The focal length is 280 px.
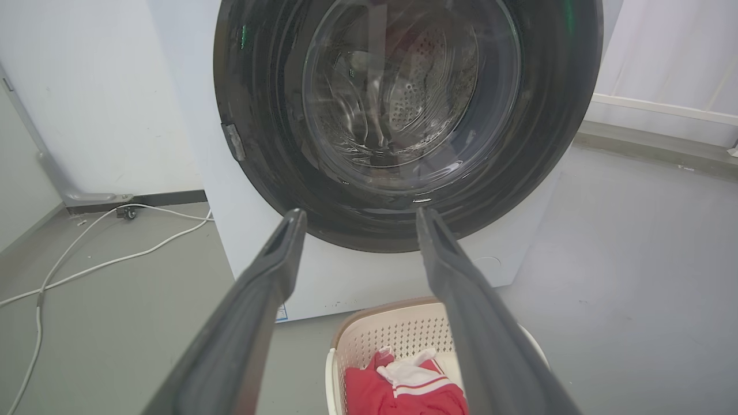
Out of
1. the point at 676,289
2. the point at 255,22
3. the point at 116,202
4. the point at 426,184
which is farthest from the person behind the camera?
the point at 116,202

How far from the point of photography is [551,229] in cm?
89.5

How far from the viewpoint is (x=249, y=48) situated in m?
0.306

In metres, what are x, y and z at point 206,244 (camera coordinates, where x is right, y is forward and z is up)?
(-0.493, 0.855, -0.139)

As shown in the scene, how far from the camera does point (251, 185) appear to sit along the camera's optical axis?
0.410 meters

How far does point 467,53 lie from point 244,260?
1.590ft

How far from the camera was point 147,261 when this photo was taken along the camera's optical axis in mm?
795

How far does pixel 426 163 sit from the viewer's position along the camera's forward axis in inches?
19.25

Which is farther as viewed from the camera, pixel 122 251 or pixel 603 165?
pixel 603 165

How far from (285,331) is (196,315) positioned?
0.221 meters

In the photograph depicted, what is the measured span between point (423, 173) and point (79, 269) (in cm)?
98.7

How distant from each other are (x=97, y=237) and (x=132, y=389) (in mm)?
623

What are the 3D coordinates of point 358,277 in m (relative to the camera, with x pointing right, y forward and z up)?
(-0.018, 0.565, -0.157)

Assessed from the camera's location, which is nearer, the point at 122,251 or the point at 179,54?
the point at 179,54

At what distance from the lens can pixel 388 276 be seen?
58.1 cm

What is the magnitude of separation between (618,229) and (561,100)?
763 mm

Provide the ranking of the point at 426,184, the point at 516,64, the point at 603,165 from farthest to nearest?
1. the point at 603,165
2. the point at 426,184
3. the point at 516,64

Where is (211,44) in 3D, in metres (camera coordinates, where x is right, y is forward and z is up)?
(-0.177, 0.313, 0.176)

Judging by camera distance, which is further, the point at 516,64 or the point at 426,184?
the point at 426,184

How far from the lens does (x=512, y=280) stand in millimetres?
675

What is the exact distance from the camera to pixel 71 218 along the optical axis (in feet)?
3.138

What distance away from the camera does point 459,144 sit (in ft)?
1.554

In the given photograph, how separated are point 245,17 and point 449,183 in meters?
0.357
